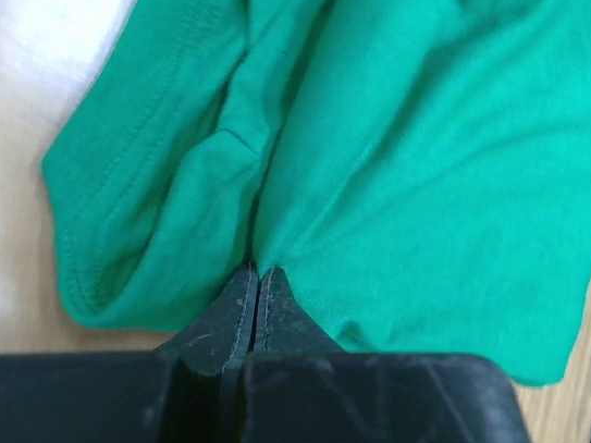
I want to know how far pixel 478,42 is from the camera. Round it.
17 cm
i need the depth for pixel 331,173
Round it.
15 cm
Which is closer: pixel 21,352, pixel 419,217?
pixel 21,352
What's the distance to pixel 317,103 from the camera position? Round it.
15 cm
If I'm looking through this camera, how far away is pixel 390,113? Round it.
16 cm
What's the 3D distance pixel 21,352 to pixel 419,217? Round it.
15 cm
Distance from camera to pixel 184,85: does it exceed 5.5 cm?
yes
